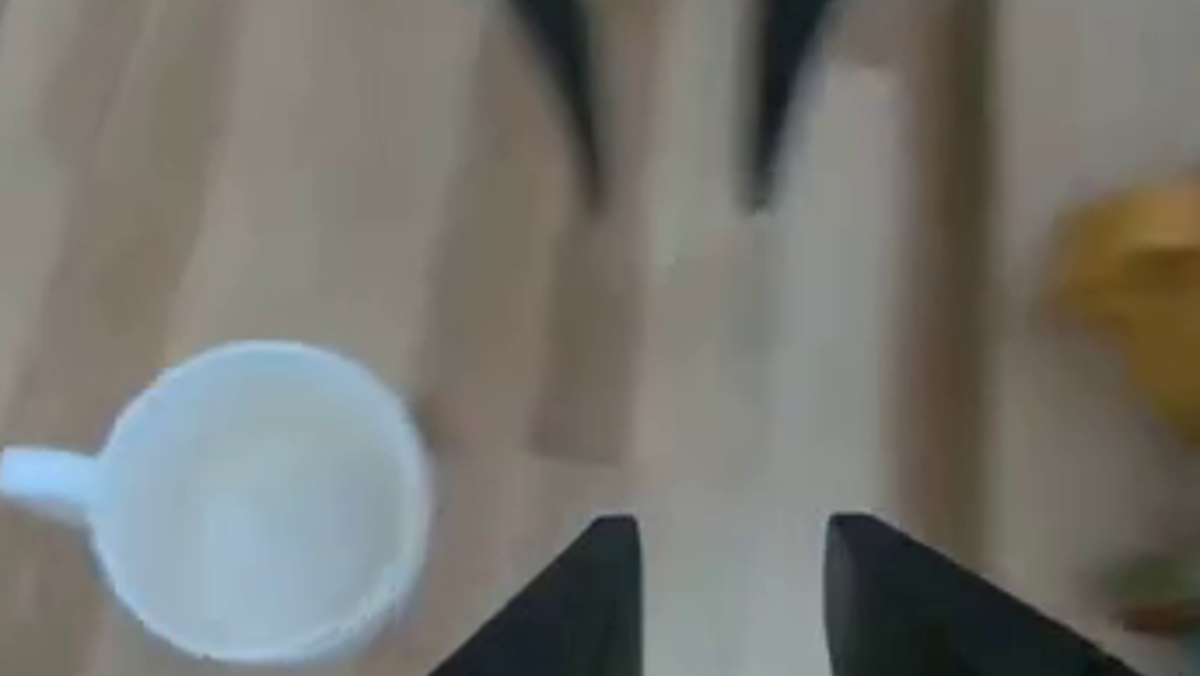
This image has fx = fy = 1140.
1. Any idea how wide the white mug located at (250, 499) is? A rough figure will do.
9 centimeters
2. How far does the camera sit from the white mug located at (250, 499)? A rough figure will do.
31 centimeters
